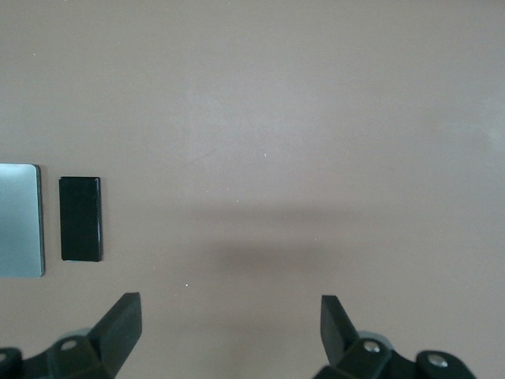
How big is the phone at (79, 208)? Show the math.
Real size ≈ 15.8 cm
Endpoints: (79, 176), (81, 261)
Apparent size = √((81 − 79)² + (261 − 176)²) = 85 px
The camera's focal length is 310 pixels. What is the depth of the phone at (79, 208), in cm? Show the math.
Distance from the camera = focal length × real size / apparent size = 310 × 15.8 / 85 = 57.6 cm
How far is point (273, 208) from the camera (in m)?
0.559
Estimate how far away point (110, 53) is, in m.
0.532
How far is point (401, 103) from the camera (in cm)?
54.0
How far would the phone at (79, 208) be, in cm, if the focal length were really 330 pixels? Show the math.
Distance from the camera = focal length × real size / apparent size = 330 × 15.8 / 85 = 61.3 cm
